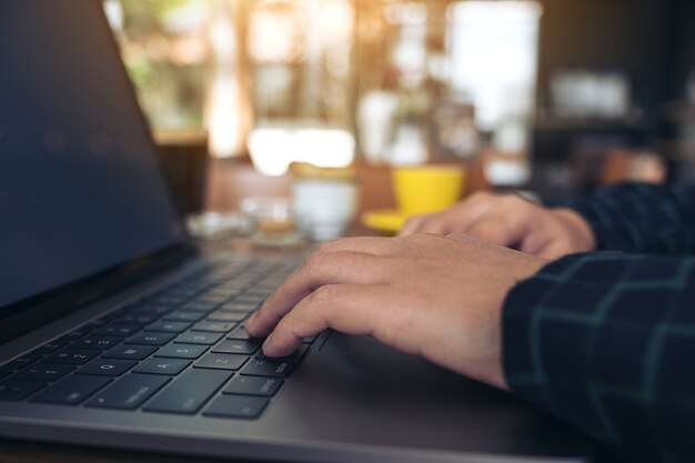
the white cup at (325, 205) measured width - 0.07 m
